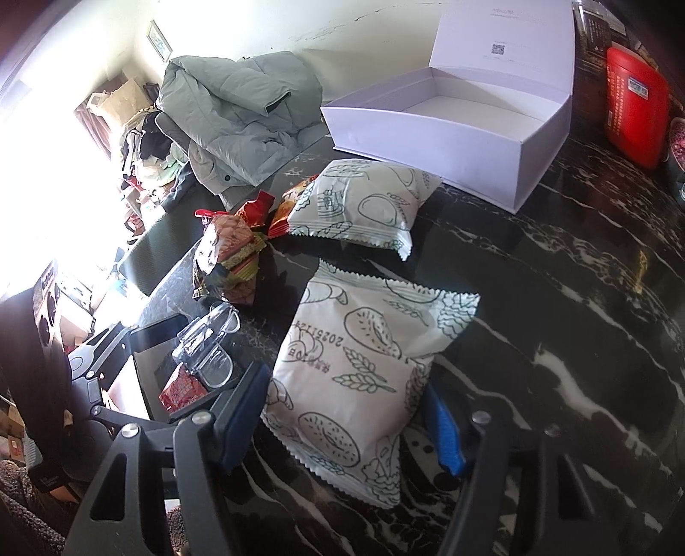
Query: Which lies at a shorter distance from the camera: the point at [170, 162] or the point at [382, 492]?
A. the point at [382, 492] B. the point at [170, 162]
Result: A
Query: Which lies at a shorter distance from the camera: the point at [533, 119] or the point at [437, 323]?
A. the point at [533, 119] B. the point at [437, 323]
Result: B
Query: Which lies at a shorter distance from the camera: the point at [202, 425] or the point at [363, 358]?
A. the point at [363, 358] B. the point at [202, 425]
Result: B
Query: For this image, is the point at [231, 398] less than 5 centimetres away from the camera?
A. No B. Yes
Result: A
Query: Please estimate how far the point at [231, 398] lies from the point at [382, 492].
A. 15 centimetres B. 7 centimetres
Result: B
